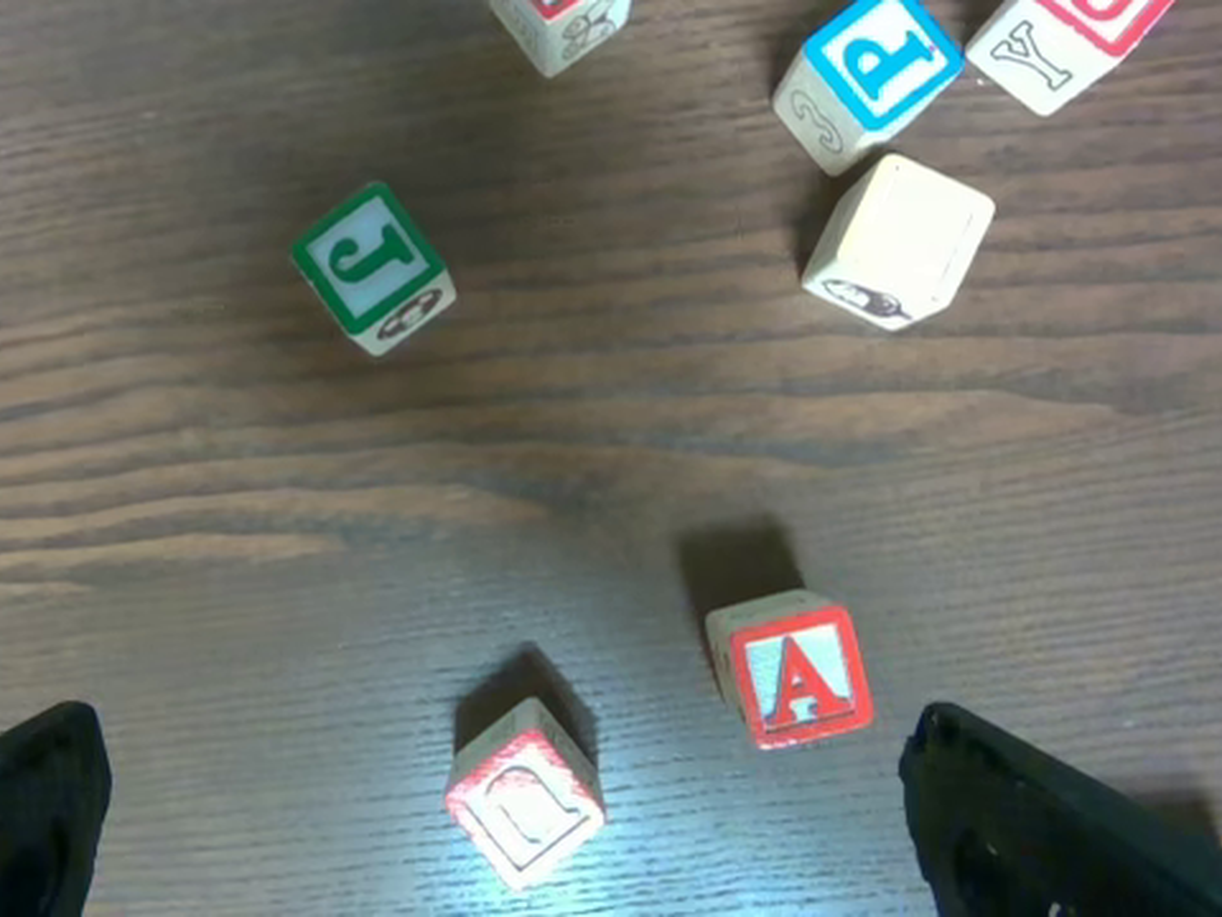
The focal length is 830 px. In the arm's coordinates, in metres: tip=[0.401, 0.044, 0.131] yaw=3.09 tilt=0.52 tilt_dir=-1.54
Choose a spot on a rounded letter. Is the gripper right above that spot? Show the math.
Rounded letter: pixel (525, 796)
Spot straight below the gripper: (513, 613)
Error right in the picture ~ 0.004 m
Error up in the picture ~ -0.041 m
Picture right, in the arm's axes = (cos(yaw), sin(yaw)) = (cos(3.09), sin(3.09)) = (-0.999, 0.052)
Picture up, in the arm's axes = (-sin(yaw), cos(yaw)) = (-0.052, -0.999)
Move = error right * picture right + error up * picture up = 0.004 * (-0.999, 0.052) + (-0.041) * (-0.052, -0.999) = (-0.002, 0.041) m
New position = tip + move = (0.401, 0.044) + (-0.002, 0.041) = (0.399, 0.085) m
Length of the move = sqrt((-0.002)**2 + 0.041**2) = 0.041 m
Lined up (within 0.02 m)? 0.041 >= 0.02, so no
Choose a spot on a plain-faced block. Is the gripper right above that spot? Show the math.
Plain-faced block: pixel (899, 235)
Spot straight below the gripper: (513, 613)
Error right in the picture ~ 0.094 m
Error up in the picture ~ 0.096 m
Picture right, in the arm's axes = (cos(yaw), sin(yaw)) = (cos(3.09), sin(3.09)) = (-0.999, 0.052)
Picture up, in the arm's axes = (-sin(yaw), cos(yaw)) = (-0.052, -0.999)
Move = error right * picture right + error up * picture up = 0.094 * (-0.999, 0.052) + 0.096 * (-0.052, -0.999) = (-0.099, -0.091) m
New position = tip + move = (0.401, 0.044) + (-0.099, -0.091) = (0.302, -0.047) m
Length of the move = sqrt((-0.099)**2 + (-0.091)**2) = 0.134 m
Lined up (within 0.02 m)? 0.134 >= 0.02, so no
